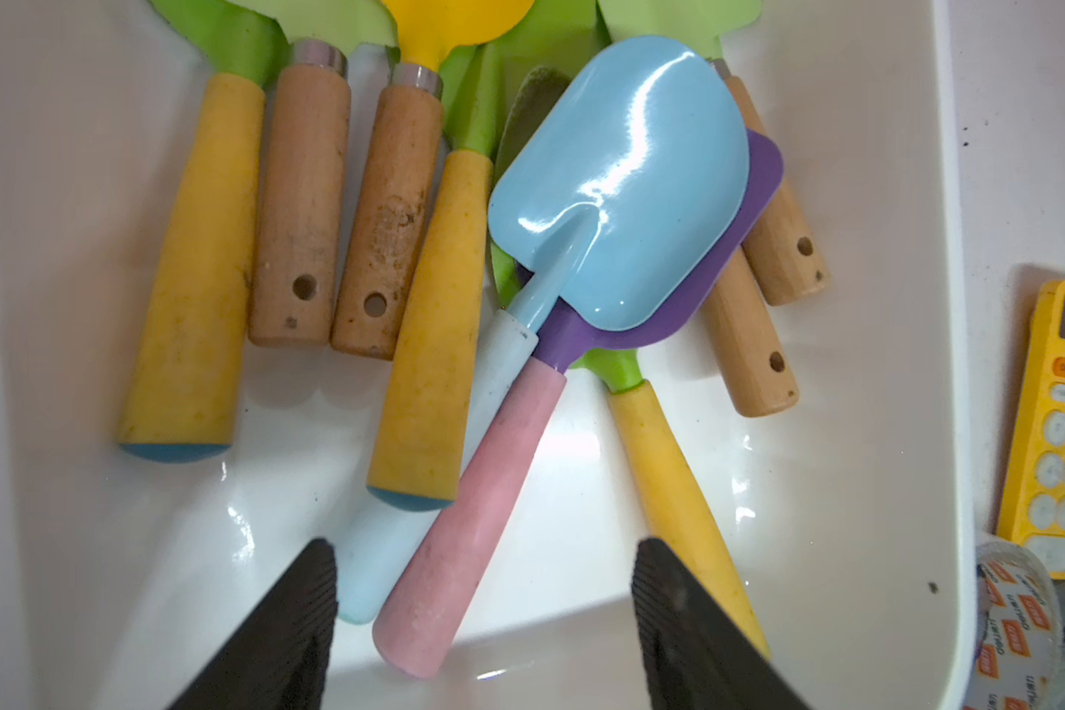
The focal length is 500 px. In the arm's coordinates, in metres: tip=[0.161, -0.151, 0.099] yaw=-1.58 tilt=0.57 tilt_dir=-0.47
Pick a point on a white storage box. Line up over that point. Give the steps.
White storage box: pixel (887, 236)
Spot straight below the gripper: (443, 498)
Gap right in the image ~ 0.145 m
Gap up in the image ~ 0.067 m
Image right, in the arm's axes = (cos(yaw), sin(yaw)) = (cos(-1.58), sin(-1.58)) = (-0.009, -1.000)
Image up, in the arm's axes = (-sin(yaw), cos(yaw)) = (1.000, -0.009)
Move = gap right * image right + gap up * image up = 0.145 * (-0.009, -1.000) + 0.067 * (1.000, -0.009) = (0.066, -0.146) m
Goal = tip + move = (0.161, -0.151) + (0.066, -0.146) = (0.227, -0.297) m
Length of the move = sqrt(0.066**2 + (-0.146)**2) = 0.160 m
Lined up already (within 0.02 m)? 0.160 >= 0.02, so no
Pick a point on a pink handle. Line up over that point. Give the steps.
Pink handle: pixel (466, 521)
Spot straight below the gripper: (443, 498)
Gap right in the image ~ 0.013 m
Gap up in the image ~ -0.017 m
Image right, in the arm's axes = (cos(yaw), sin(yaw)) = (cos(-1.58), sin(-1.58)) = (-0.009, -1.000)
Image up, in the arm's axes = (-sin(yaw), cos(yaw)) = (1.000, -0.009)
Move = gap right * image right + gap up * image up = 0.013 * (-0.009, -1.000) + (-0.017) * (1.000, -0.009) = (-0.017, -0.013) m
Goal = tip + move = (0.161, -0.151) + (-0.017, -0.013) = (0.144, -0.164) m
Length of the move = sqrt((-0.017)**2 + (-0.013)**2) = 0.021 m
Lined up already (within 0.02 m)? 0.021 >= 0.02, so no
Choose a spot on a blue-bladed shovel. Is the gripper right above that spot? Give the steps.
Blue-bladed shovel: pixel (617, 180)
Spot straight below the gripper: (443, 498)
Gap right in the image ~ 0.058 m
Gap up in the image ~ 0.084 m
Image right, in the arm's axes = (cos(yaw), sin(yaw)) = (cos(-1.58), sin(-1.58)) = (-0.009, -1.000)
Image up, in the arm's axes = (-sin(yaw), cos(yaw)) = (1.000, -0.009)
Move = gap right * image right + gap up * image up = 0.058 * (-0.009, -1.000) + 0.084 * (1.000, -0.009) = (0.083, -0.059) m
Goal = tip + move = (0.161, -0.151) + (0.083, -0.059) = (0.244, -0.210) m
Length of the move = sqrt(0.083**2 + (-0.059)**2) = 0.102 m
Lined up (within 0.02 m)? 0.102 >= 0.02, so no
